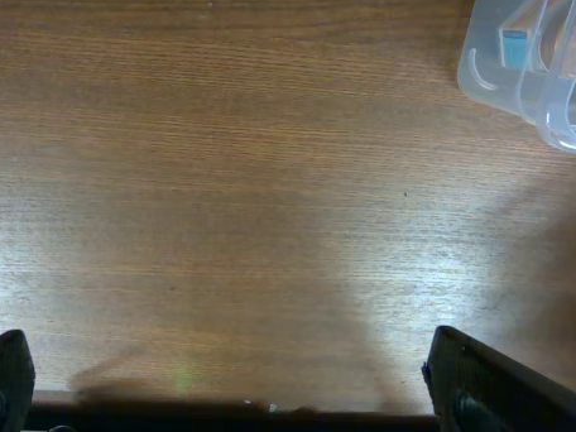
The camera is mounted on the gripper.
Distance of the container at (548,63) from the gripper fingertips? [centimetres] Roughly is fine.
~17 centimeters
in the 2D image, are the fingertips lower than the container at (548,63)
yes
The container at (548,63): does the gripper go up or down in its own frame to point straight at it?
up
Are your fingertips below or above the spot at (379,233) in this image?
below
